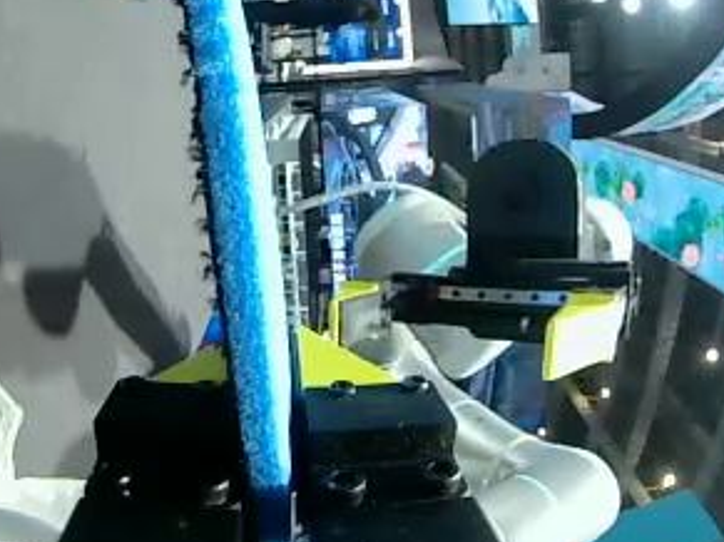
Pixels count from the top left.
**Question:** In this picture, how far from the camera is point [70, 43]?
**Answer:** The depth is 440mm.

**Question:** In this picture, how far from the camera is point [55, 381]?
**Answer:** The depth is 425mm.

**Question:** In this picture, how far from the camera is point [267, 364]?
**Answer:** The depth is 71mm.

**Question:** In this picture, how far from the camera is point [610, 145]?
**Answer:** The depth is 5052mm.

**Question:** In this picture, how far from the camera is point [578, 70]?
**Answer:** The depth is 5558mm.

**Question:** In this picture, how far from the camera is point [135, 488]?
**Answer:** The depth is 70mm.

